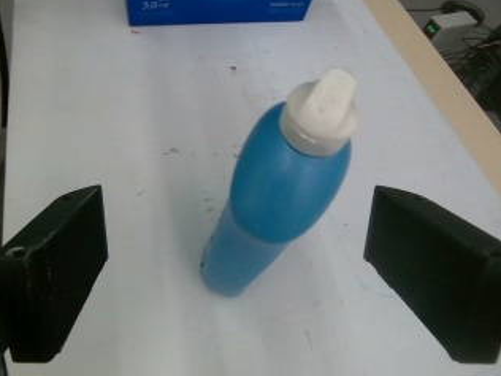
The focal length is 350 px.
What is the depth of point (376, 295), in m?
0.304
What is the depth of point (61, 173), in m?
0.330
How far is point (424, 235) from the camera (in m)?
0.079
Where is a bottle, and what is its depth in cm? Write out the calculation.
Position in the image: (292, 165)
Opposite edges: (238, 160), (326, 204)
Span in the image = sqrt((326 - 238)**2 + (204 - 160)**2) = 98 px
Physical span ~ 4.7 cm
Distance = focal length * physical span / span in the image = 350 * 4.7 / 98 = 16.8 cm
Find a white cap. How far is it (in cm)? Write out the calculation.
Position in the image: (319, 116)
Opposite edges: (319, 81), (319, 156)
Span in the image = 156 - 81 = 75 px
Physical span ~ 3.2 cm
Distance = focal length * physical span / span in the image = 350 * 3.2 / 75 = 14.9 cm
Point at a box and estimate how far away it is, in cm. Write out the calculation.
Position in the image: (262, 13)
Opposite edges: (127, 10), (306, 10)
Span in the image = 306 - 127 = 179 px
Physical span ~ 24.2 cm
Distance = focal length * physical span / span in the image = 350 * 24.2 / 179 = 47.3 cm
